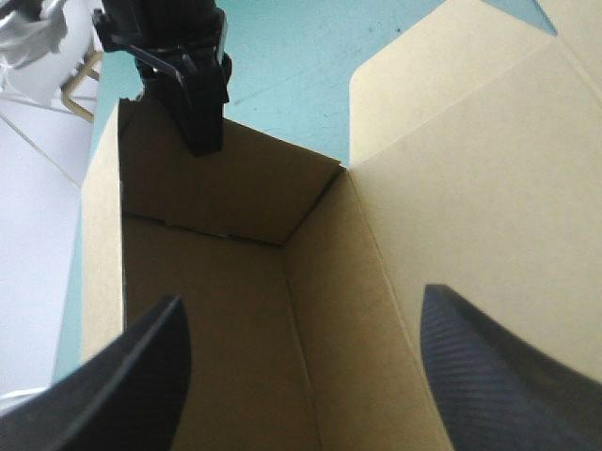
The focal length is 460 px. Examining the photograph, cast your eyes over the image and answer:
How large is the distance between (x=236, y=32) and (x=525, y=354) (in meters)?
0.58

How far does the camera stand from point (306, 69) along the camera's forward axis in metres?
0.49

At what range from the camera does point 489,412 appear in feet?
0.27

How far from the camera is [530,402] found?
6.8cm

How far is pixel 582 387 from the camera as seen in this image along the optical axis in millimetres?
72

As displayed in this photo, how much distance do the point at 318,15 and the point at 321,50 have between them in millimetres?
46

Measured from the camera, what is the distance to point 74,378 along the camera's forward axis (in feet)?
0.26

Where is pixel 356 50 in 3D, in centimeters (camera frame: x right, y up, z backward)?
(5.7, 14.8, -45.2)

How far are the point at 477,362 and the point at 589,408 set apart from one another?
23 mm

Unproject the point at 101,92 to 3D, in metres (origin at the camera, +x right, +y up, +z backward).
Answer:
(-0.339, 0.191, -0.812)

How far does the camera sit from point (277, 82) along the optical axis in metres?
0.52

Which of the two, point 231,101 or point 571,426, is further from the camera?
point 231,101

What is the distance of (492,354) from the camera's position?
8.3 centimetres

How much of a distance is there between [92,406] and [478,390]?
2.62 inches

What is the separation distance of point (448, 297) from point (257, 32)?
1.700 feet

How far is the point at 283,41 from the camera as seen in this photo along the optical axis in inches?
20.77

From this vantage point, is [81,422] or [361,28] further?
[361,28]

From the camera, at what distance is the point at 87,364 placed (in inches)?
3.36

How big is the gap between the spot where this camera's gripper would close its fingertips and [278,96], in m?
0.42

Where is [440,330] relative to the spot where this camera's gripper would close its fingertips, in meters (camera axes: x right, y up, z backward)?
(0.030, 0.003, 0.016)

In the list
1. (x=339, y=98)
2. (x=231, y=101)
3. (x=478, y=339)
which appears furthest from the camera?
(x=231, y=101)

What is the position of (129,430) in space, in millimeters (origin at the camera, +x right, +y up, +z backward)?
(-29, -40, -82)

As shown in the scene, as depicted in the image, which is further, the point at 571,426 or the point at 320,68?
the point at 320,68

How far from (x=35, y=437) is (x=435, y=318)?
0.263 feet

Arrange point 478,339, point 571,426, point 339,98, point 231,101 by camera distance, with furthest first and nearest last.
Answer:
point 231,101, point 339,98, point 478,339, point 571,426

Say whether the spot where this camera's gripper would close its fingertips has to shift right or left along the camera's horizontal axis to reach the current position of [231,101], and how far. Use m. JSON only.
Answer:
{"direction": "left", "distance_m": 0.080}

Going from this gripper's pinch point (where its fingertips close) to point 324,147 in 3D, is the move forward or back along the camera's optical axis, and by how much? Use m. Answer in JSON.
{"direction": "forward", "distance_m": 0.325}
